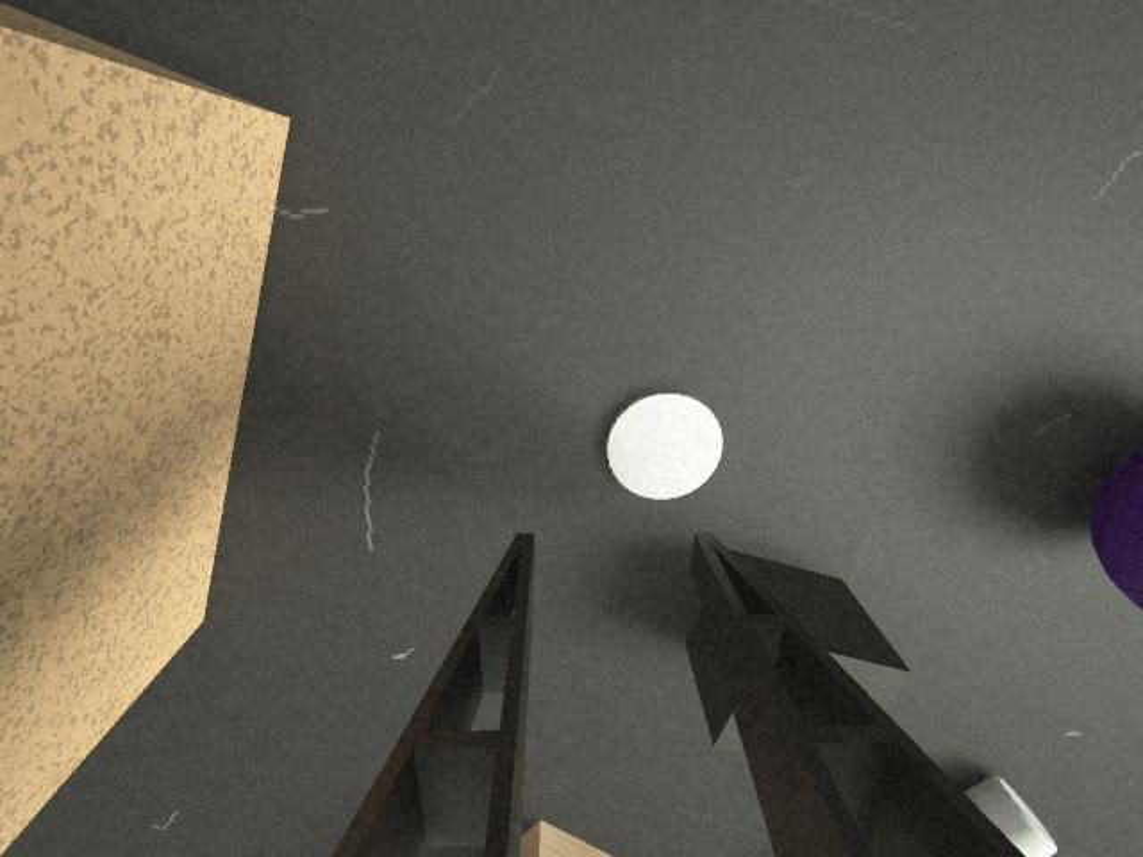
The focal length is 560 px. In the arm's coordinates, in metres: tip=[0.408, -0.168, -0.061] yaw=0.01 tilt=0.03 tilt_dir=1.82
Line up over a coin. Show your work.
Coin: at (663, 445)
Where the gripper would land: (606, 499)
Gap right in the picture ≈ 0.011 m
Gap up in the picture ≈ 0.013 m
Picture right, in the arm's axes = (cos(yaw), sin(yaw)) = (cos(0.01), sin(0.01)) = (1.000, 0.010)
Picture up, in the arm's axes = (-sin(yaw), cos(yaw)) = (-0.010, 1.000)
Move = gap right × picture right + gap up × picture up = 0.011 × (1.000, 0.010) + 0.013 × (-0.010, 1.000) = (0.011, 0.013) m
Target = tip + move = (0.408, -0.168) + (0.011, 0.013) = (0.419, -0.155) m
Length of the move = √(0.011² + 0.013²) = 0.017 m
Lined up to begin with (within 0.02 m)? 0.017 < 0.02, so yes
